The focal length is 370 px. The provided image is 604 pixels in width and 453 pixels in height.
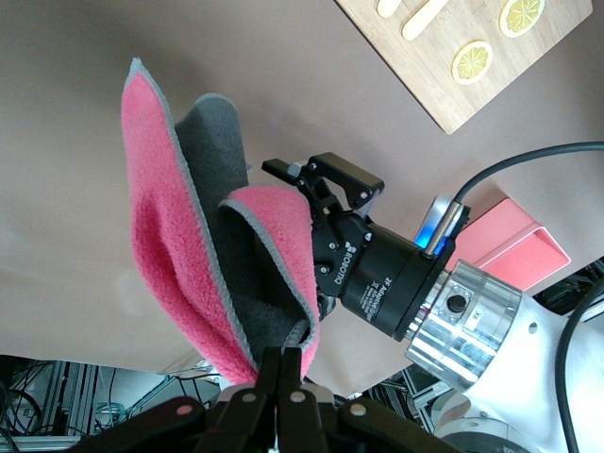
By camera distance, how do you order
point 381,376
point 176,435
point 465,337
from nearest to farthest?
point 176,435, point 465,337, point 381,376

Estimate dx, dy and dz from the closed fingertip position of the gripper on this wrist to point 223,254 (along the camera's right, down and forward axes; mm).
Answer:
(-37, -48, 47)

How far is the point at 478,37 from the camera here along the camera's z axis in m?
0.498

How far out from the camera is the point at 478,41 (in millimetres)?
501

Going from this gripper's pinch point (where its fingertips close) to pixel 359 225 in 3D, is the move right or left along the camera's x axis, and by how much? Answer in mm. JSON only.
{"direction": "right", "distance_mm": 53}

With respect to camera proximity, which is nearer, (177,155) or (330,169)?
(177,155)

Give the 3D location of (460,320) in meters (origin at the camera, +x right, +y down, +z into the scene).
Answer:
(0.113, 0.066, 0.266)

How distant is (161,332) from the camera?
823 millimetres

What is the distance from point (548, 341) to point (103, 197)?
55.9cm

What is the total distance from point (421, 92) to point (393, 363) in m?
1.088

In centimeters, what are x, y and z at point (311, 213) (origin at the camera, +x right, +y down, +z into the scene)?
(0.6, -1.4, 30.0)

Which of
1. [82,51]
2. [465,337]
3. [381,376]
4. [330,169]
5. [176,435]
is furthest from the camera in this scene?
[381,376]

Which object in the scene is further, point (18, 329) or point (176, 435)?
point (18, 329)

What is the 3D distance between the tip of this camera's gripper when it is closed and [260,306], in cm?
4.0

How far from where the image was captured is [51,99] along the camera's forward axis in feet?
1.385

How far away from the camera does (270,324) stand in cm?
18.9

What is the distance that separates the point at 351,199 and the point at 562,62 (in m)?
0.515

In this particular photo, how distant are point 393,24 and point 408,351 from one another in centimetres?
39.0

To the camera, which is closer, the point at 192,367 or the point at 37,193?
the point at 37,193

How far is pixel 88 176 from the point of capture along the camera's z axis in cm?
50.3

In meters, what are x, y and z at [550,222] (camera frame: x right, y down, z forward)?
(0.617, -0.021, 0.910)

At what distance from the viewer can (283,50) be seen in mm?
448

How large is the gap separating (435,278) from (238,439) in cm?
21.9

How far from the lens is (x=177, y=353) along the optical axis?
908 millimetres

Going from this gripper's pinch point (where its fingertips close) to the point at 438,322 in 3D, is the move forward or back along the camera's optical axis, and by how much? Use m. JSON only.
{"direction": "forward", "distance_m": 0.108}

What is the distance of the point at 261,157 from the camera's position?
553mm

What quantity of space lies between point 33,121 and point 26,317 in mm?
427
